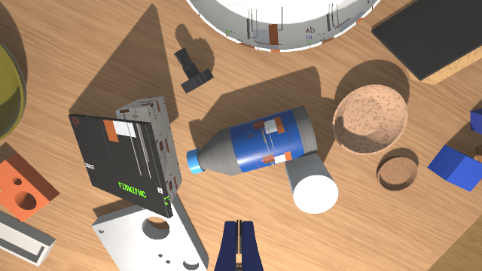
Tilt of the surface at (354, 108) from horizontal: 0°
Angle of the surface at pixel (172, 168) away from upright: 0°
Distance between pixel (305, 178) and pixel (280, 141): 4.8 centimetres
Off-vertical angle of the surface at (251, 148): 76°
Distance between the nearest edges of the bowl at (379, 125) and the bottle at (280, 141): 2.7 centimetres
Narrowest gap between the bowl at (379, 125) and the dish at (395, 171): 2.9 centimetres
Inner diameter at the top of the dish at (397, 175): 4.8 centimetres
